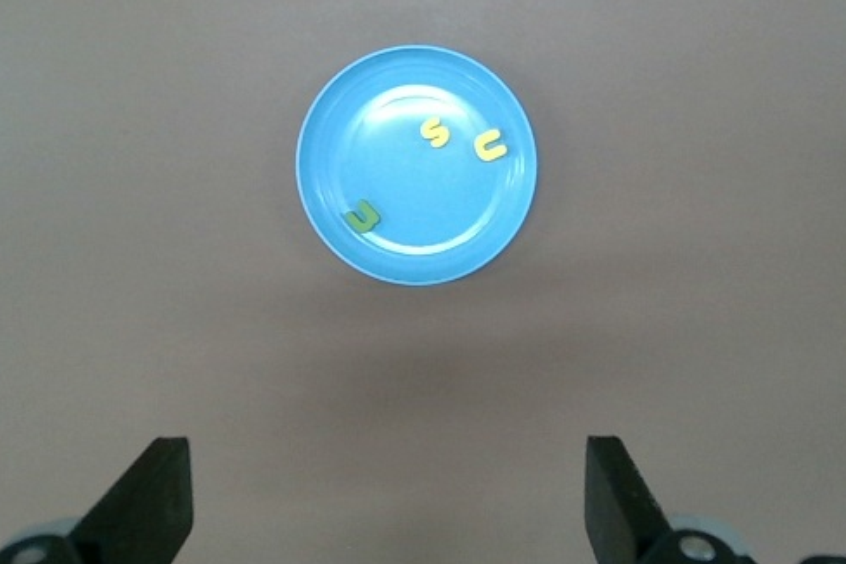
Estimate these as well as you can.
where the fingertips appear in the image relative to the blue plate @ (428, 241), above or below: Below.
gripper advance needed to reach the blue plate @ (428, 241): 41.2 cm.
